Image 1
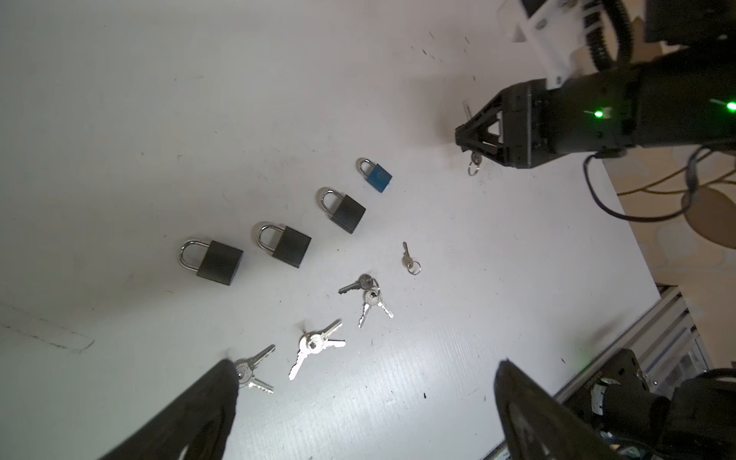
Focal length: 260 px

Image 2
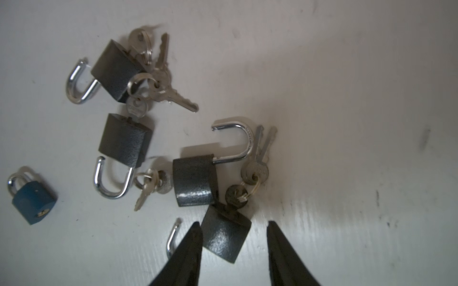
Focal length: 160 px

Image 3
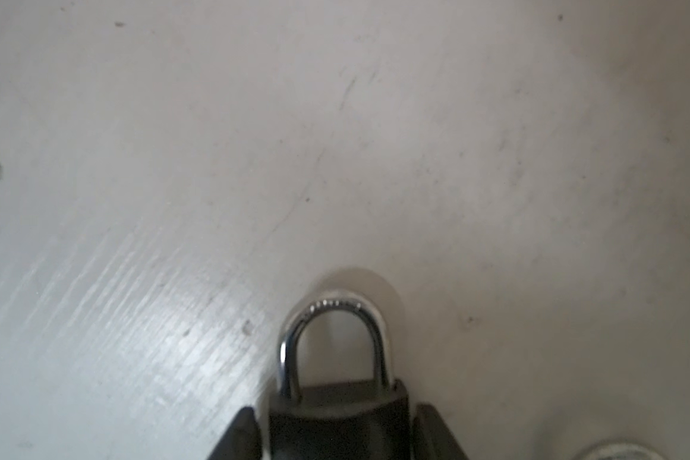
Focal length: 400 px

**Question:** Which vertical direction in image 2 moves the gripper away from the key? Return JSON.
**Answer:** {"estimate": "down"}

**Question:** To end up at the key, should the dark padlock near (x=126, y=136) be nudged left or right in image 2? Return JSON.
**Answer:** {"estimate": "right"}

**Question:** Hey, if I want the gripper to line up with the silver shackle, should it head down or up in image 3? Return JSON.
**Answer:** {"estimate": "up"}

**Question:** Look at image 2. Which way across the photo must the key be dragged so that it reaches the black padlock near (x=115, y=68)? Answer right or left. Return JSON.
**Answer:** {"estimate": "left"}

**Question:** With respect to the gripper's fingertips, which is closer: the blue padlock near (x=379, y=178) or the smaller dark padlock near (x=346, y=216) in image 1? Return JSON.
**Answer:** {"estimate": "smaller dark padlock"}

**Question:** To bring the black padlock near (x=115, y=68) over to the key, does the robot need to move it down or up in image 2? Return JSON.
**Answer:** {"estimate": "down"}

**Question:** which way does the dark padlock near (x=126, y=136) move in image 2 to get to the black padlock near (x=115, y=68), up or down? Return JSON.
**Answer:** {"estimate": "up"}

